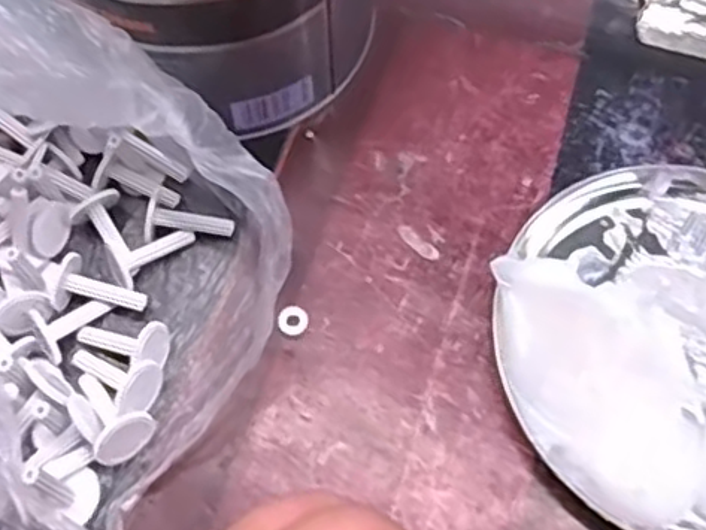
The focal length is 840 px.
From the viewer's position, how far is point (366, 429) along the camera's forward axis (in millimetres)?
290

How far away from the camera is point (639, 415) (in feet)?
0.90

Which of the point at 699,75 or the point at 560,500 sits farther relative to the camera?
the point at 699,75

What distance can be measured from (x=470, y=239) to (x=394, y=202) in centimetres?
3.2

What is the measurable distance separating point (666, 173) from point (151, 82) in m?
0.19

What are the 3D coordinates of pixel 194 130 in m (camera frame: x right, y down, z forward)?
(-0.052, -0.044, 0.266)

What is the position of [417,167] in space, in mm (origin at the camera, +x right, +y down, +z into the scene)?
(24, -39, 327)

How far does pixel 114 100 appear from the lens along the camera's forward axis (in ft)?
0.84

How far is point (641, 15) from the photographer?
0.36 meters

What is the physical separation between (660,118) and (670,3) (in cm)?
6.1

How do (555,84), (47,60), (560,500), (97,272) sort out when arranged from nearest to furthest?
(47,60) → (560,500) → (97,272) → (555,84)

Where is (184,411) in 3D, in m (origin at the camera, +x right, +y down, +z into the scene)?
(-0.057, 0.047, 0.286)

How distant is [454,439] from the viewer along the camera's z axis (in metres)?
0.29

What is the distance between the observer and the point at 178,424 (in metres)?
0.28

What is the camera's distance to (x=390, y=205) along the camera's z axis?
322 millimetres

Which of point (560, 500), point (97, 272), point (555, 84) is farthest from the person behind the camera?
point (555, 84)

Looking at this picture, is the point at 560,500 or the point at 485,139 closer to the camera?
the point at 560,500

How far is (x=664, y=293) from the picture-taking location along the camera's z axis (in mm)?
305

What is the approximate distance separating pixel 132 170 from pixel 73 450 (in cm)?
10.5

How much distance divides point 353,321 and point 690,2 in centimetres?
20.6

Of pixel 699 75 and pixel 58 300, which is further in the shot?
pixel 699 75

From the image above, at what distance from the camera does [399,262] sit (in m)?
0.31

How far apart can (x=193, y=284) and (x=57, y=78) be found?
0.10 meters
